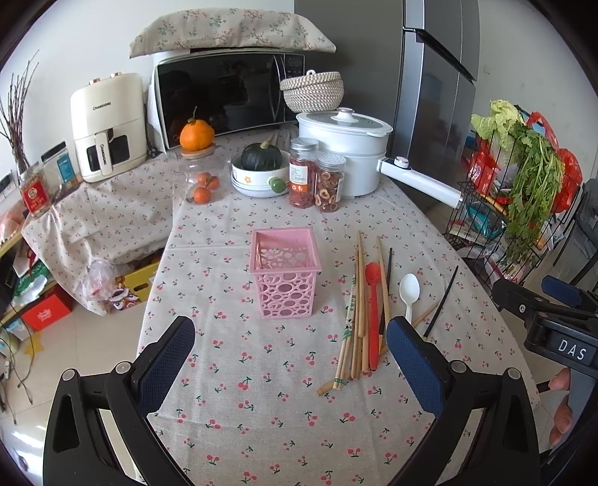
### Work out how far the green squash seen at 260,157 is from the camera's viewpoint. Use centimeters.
Around 49.3 cm.

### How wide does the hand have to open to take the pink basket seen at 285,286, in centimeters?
Around 7.0 cm.

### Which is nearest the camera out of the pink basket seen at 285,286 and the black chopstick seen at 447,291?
The pink basket.

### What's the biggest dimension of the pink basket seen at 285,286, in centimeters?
Around 12.1 cm.

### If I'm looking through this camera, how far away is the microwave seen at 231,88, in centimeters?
Around 50.2 cm.

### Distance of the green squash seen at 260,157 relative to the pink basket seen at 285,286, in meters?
Around 0.350 m.

